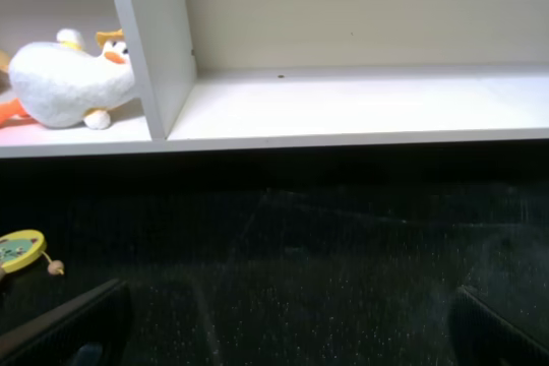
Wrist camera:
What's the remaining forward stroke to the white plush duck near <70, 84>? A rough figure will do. 0.22 m
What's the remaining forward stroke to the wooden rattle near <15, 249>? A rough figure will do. 0.15 m
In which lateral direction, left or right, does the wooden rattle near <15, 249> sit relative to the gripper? Left
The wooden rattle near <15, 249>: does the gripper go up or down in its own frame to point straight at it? Down
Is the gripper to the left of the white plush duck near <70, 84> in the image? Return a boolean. False
